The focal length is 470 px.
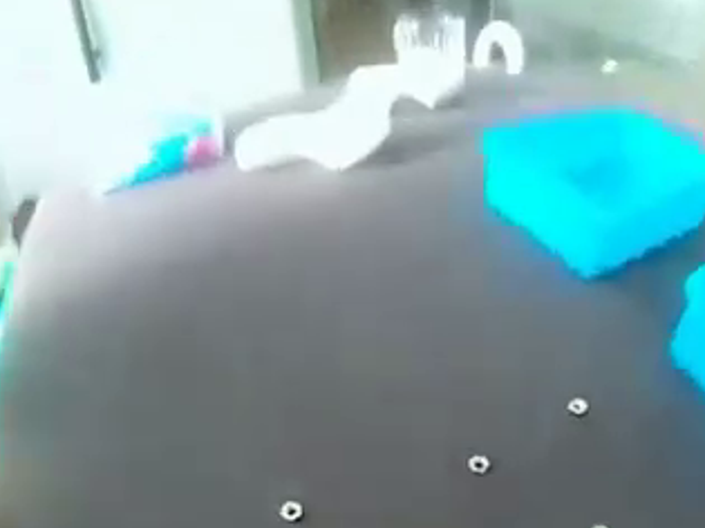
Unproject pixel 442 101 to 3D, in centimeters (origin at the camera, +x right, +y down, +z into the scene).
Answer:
(9.4, -18.2, 49.7)

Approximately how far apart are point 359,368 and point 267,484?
73 millimetres

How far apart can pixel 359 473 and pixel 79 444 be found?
154 mm

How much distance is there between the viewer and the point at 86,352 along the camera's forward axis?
26.5 cm

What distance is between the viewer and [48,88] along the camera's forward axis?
129.3 centimetres

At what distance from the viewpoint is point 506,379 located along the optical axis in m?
0.212

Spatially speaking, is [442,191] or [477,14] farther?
[477,14]

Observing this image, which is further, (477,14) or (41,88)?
(41,88)

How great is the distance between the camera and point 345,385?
221mm

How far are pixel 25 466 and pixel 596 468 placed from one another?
0.294 metres

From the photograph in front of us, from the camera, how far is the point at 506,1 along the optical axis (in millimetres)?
652

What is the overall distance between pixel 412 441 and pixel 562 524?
0.242ft

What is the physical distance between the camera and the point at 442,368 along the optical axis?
0.727ft

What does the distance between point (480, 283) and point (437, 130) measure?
0.728 feet

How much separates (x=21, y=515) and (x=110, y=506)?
64mm

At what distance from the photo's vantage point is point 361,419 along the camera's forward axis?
205mm

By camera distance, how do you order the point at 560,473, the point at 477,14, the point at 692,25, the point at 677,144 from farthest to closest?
the point at 477,14
the point at 692,25
the point at 677,144
the point at 560,473

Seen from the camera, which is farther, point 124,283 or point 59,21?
point 59,21

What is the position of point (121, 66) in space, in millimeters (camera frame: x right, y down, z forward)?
(-774, -691, 1363)

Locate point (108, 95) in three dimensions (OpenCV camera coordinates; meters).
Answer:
(-0.832, -0.606, 1.400)

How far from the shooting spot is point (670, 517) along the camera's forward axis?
14.2cm

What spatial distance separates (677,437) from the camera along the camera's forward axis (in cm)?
17.0

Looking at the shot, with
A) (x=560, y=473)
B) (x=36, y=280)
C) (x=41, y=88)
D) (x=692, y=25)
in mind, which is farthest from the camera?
(x=41, y=88)
